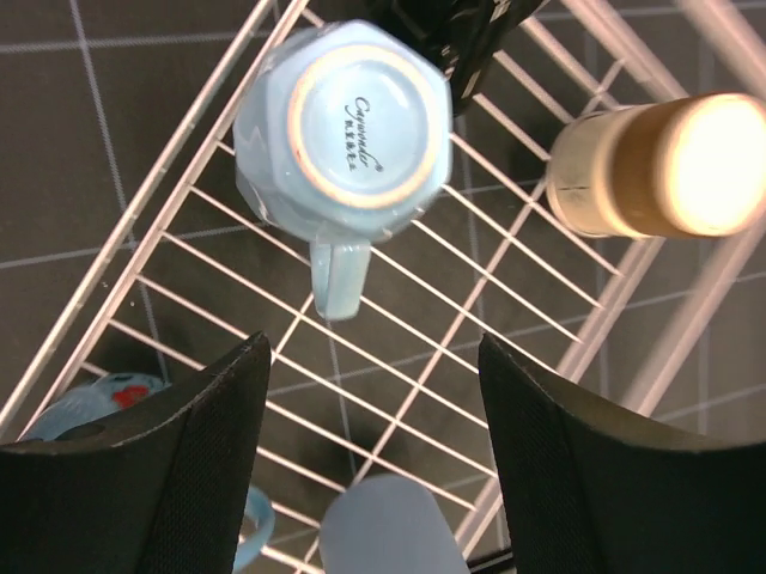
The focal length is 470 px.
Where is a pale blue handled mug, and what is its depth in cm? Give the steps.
Position in the image: (344, 120)
Edges: (282, 227), (405, 48)
Size in the image = √((405 - 282)² + (227 - 48)²) = 217 px
Real size ≈ 6.9 cm
Distance = focal length × real size / size in the image = 470 × 6.9 / 217 = 14.9 cm
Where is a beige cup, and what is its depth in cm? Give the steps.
Position in the image: (674, 168)
Edges: (655, 105), (657, 234)
Size in the image = √((657 - 655)² + (234 - 105)²) = 129 px
Real size ≈ 6.2 cm
Distance = focal length × real size / size in the image = 470 × 6.2 / 129 = 22.6 cm
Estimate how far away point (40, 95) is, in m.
0.25
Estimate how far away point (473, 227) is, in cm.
32.5
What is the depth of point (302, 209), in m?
0.15
